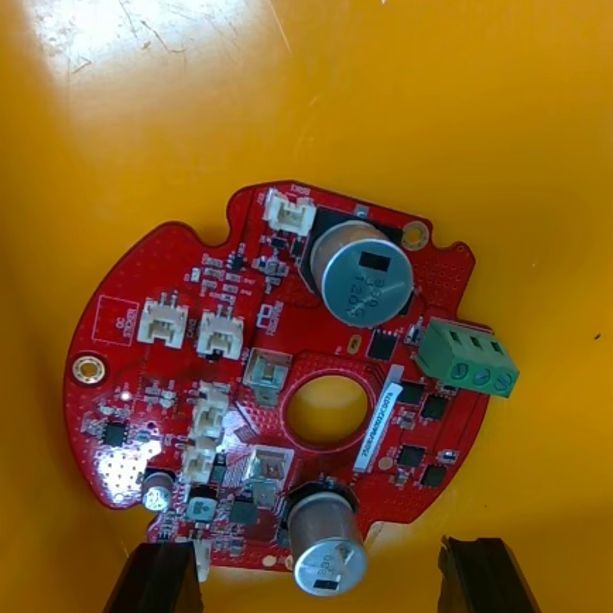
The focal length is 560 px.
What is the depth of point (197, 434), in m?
0.11
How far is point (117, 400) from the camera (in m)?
0.11
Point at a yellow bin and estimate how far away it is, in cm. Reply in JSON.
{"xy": [521, 62], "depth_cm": 10.7}
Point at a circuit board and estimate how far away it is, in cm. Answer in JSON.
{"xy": [194, 363], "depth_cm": 11.0}
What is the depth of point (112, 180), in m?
0.11
